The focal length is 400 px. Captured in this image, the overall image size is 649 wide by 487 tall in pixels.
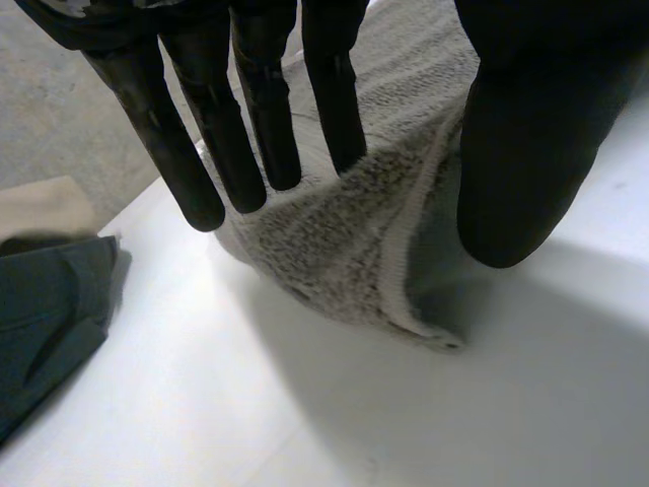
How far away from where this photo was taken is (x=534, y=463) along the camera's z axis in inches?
3.10

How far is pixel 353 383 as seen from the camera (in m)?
0.118

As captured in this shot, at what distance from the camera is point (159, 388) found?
17.7 centimetres

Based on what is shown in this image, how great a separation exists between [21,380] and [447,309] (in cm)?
22.6

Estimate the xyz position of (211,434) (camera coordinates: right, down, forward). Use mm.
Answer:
(-39, 65, 137)

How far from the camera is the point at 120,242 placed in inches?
15.96

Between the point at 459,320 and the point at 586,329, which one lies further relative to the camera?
the point at 459,320

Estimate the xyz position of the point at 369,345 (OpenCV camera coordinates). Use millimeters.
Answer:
(14, 31, 124)

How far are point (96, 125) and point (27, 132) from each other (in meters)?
0.079

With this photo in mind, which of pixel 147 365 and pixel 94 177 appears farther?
pixel 94 177

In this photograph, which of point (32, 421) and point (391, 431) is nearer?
point (391, 431)

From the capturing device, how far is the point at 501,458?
0.271 ft

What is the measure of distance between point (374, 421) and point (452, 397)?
0.022 metres

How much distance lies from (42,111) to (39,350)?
0.416 metres

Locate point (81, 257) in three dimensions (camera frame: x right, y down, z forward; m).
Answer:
(-0.155, 0.007, 0.251)

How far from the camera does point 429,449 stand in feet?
0.302

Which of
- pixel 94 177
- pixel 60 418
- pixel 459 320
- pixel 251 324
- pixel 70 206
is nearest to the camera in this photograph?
pixel 459 320

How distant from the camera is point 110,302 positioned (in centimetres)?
28.9

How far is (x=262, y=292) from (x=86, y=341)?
13.5cm

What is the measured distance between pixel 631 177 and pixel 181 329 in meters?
0.195

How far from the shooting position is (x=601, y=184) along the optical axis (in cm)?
11.7

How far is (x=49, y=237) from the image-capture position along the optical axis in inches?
10.09

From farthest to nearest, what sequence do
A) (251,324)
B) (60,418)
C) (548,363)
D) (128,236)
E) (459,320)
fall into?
(128,236) → (60,418) → (251,324) → (459,320) → (548,363)
